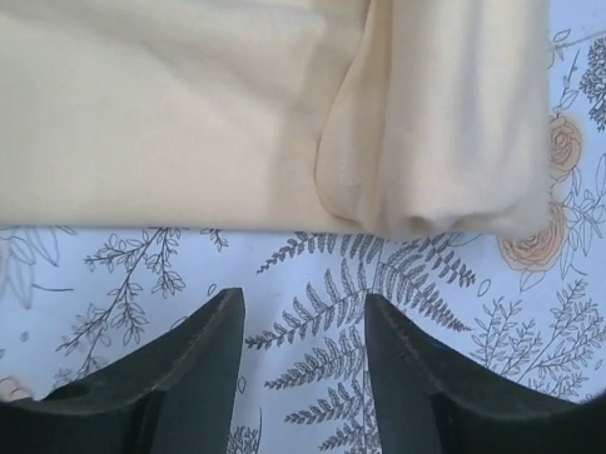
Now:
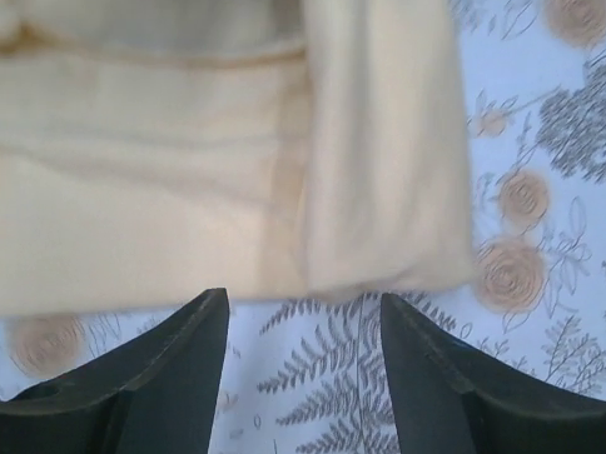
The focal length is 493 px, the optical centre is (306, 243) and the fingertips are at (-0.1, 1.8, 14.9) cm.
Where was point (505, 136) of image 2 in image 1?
[553, 73]
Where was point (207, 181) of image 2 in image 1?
[215, 55]
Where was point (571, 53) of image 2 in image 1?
out of view
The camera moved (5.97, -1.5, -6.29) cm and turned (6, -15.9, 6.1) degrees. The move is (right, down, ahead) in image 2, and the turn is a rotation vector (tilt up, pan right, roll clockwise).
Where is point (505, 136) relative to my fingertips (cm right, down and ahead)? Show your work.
Same point in image 1: (553, 73)
Lens distortion: small
Corrected for the turn = (553, 73) rotated by (-6, 15.9, -6.1) degrees = (721, 65)
Parallax in x = 721 - 505 = 216 px
Pixels from centre = 721 - 306 = 415 px
Depth = (focal length × move right - pixels from centre × move ahead) / parallax = (493 × 5.97 - 415 × (-6.29)) / 216 = (2943.21 - (-2610.35)) / 216 = 5553.56 / 216 = 25.7 cm
Right of the camera = (x - centre x) × depth / focal length = (505 - 306) × 25.7 / 493 = 10.4 cm
Down from the camera = (y - centre y) × depth / focal length = (136 - 243) × 25.7 / 493 = -5.6 cm
From the fingertips = (right, down, depth) - fingertips = (10.4, -5.6, 25.7) - (-0.1, 1.8, 14.9) = (10.5, -7.4, 10.8) cm
Would the fingertips close on that exact spot? no
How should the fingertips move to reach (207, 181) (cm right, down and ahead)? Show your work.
Same point in image 1: (215, 55)
Lens distortion: small
Corrected for the turn = (215, 55) rotated by (-6, 15.9, -6.1) degrees = (338, 118)
Parallax in x = 338 - 207 = 131 px
Pixels from centre = 338 - 306 = 32 px
Depth = (focal length × move right - pixels from centre × move ahead) / parallax = (493 × 5.97 - 32 × (-6.29)) / 131 = (2943.21 - (-201.28)) / 131 = 3144.49 / 131 = 24.0 cm
Right of the camera = (x - centre x) × depth / focal length = (207 - 306) × 24.0 / 493 = -4.8 cm
Down from the camera = (y - centre y) × depth / focal length = (181 - 243) × 24.0 / 493 = -3.0 cm
From the fingertips = (right, down, depth) - fingertips = (-4.8, -3.0, 24.0) - (-0.1, 1.8, 14.9) = (-4.7, -4.8, 9.1) cm
Would the fingertips close on that exact spot? no
